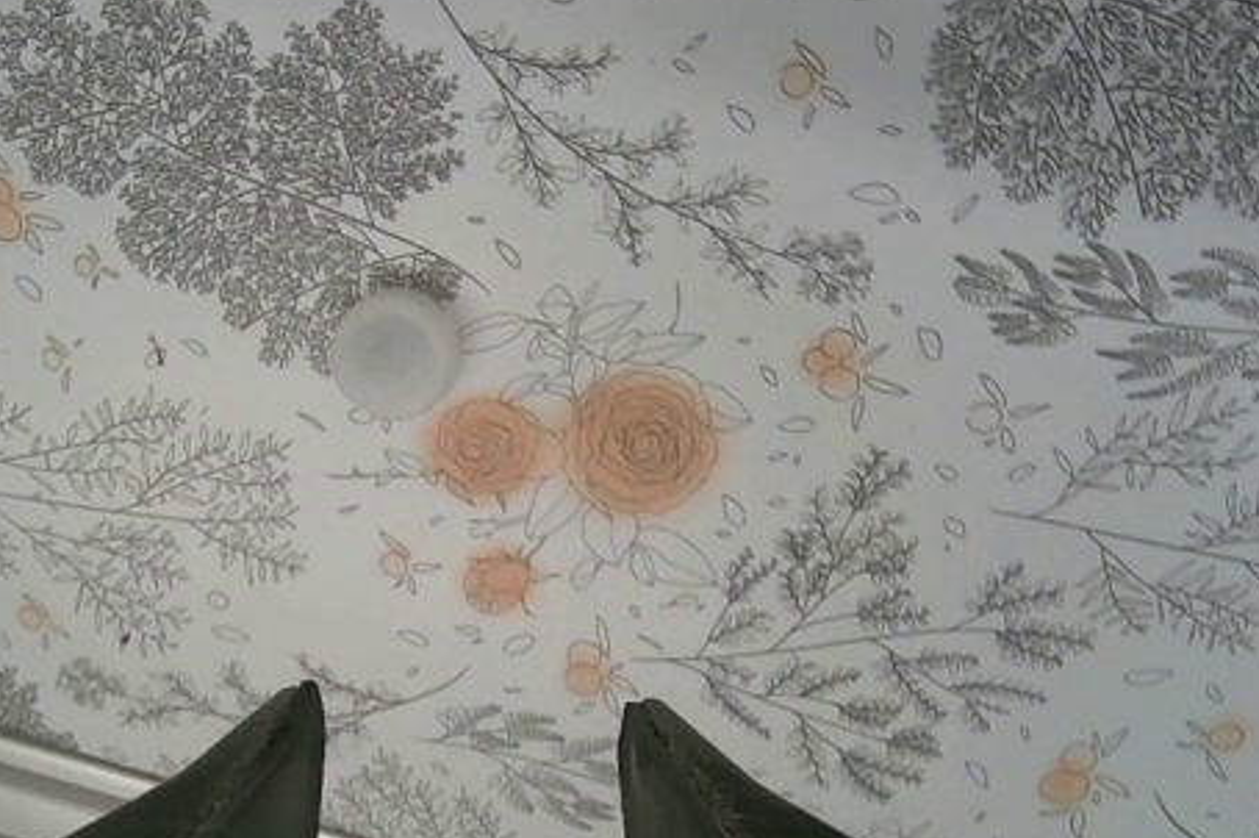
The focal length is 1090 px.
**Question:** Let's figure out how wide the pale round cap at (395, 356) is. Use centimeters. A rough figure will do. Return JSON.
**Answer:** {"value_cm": 3}

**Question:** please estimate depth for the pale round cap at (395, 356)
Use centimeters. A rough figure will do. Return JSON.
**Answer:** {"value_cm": 28}

